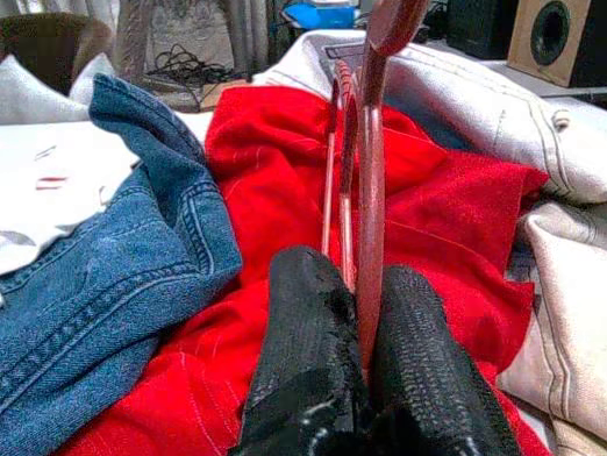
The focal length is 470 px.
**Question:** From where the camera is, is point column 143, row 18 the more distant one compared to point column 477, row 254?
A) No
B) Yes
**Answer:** B)

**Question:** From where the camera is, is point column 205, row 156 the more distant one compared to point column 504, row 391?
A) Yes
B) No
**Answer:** A)

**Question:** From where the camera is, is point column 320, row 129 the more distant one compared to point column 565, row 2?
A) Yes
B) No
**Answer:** B)

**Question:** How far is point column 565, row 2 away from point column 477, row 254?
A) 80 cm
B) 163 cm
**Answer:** A)

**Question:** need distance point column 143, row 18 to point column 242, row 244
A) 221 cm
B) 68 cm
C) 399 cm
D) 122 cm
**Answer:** D)

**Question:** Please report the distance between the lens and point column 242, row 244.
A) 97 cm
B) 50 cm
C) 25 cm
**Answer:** C)

